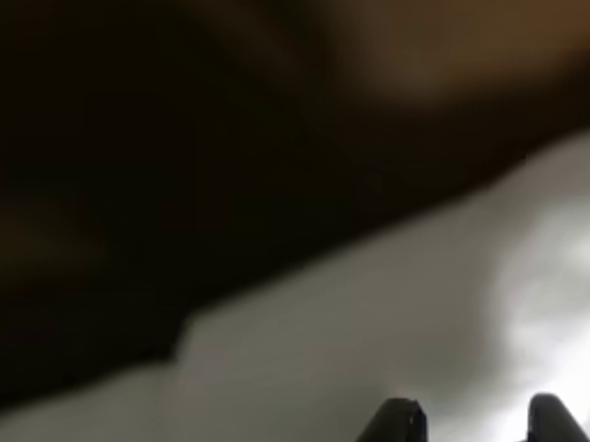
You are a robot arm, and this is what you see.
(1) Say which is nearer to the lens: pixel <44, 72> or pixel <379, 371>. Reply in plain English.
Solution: Of pixel <44, 72> and pixel <379, 371>, the shallower in depth is pixel <44, 72>.
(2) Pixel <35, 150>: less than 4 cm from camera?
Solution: no
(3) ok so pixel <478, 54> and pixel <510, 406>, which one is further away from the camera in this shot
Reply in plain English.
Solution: Checking pixel <478, 54> against pixel <510, 406>, the farther from the camera turns out to be pixel <510, 406>.
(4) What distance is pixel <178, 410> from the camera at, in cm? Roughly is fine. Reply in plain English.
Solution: Pixel <178, 410> sits 13 cm from the camera.
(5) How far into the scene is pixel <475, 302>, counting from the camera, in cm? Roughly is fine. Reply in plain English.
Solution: From where the picture was taken, pixel <475, 302> is about 13 cm away.
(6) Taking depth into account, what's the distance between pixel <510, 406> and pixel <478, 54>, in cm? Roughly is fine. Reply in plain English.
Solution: Measured in 3D, the distance from pixel <510, 406> to pixel <478, 54> is 7 cm.
